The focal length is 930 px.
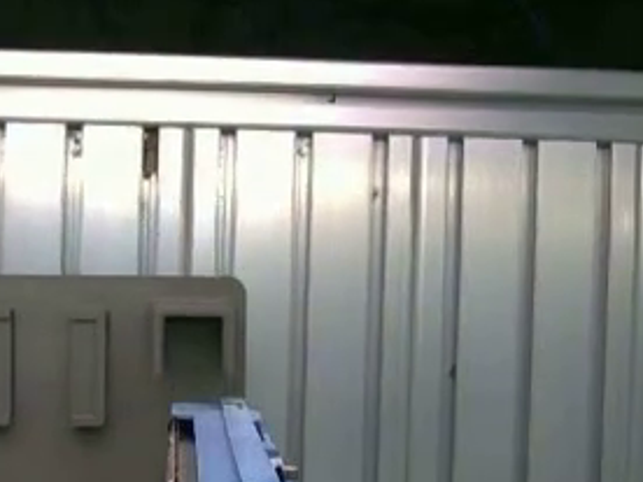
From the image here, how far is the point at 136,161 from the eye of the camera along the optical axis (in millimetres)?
476

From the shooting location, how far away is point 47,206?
467 mm

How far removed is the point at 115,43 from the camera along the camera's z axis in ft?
4.215

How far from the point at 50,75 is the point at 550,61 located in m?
1.042

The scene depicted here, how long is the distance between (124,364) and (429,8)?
101.1cm

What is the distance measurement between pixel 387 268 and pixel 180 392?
12.7 cm

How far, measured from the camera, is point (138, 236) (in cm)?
47.5

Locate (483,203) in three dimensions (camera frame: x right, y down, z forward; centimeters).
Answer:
(8.4, -1.9, 50.8)

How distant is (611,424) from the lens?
515 mm

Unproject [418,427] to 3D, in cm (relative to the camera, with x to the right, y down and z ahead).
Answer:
(5.0, 9.9, 49.7)

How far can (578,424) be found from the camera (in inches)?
20.16

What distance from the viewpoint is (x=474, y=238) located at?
0.506 m

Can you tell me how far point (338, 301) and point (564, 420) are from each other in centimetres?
13.7

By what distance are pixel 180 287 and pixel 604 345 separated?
0.748 ft

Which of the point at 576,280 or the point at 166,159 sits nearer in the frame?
the point at 166,159

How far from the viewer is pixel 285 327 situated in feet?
1.597

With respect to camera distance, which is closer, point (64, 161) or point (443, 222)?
point (64, 161)

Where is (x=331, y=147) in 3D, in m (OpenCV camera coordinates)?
(0.004, -0.049, 0.495)

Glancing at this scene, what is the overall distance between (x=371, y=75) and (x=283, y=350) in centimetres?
15.1

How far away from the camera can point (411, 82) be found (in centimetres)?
50.1

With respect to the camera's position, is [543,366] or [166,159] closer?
[166,159]
